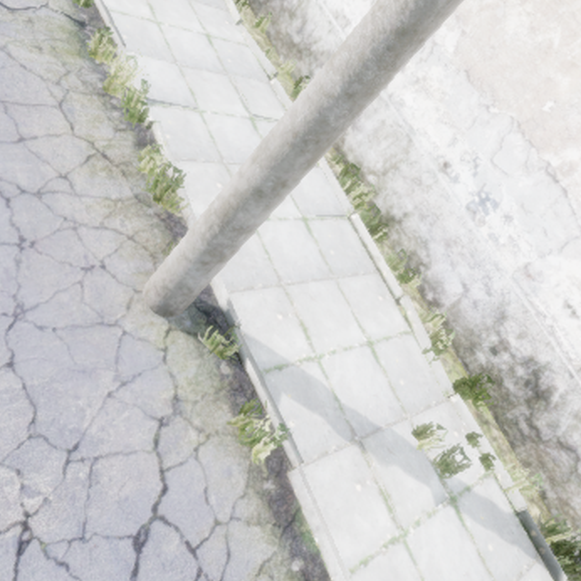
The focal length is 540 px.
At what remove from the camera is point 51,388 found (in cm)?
451

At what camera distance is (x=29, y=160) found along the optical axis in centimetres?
548

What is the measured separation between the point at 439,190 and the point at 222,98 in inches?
144

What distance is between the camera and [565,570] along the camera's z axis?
280 inches

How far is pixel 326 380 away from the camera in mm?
6451

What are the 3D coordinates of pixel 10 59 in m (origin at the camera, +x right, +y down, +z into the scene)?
(-3.38, -2.80, 6.02)

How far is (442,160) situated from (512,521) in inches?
191

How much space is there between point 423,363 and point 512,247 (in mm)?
1991

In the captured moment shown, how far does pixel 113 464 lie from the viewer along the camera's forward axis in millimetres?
4533

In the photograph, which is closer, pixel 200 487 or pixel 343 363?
pixel 200 487

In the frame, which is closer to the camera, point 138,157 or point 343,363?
point 138,157

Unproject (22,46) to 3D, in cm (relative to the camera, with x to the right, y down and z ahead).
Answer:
(-336, -307, 624)

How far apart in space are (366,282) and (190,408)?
3614 millimetres

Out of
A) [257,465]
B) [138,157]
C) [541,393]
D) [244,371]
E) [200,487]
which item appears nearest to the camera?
[200,487]

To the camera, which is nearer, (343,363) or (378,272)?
(343,363)

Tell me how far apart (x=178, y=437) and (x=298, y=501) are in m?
1.34

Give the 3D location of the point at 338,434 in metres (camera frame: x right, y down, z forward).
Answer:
(0.50, 1.53, 6.15)

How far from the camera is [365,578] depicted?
215 inches

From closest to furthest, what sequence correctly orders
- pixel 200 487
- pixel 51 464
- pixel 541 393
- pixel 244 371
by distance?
1. pixel 51 464
2. pixel 200 487
3. pixel 244 371
4. pixel 541 393

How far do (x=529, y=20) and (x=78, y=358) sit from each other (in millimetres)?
6848

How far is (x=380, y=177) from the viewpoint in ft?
28.9

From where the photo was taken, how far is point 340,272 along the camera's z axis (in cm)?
766

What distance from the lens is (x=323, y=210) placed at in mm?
8153
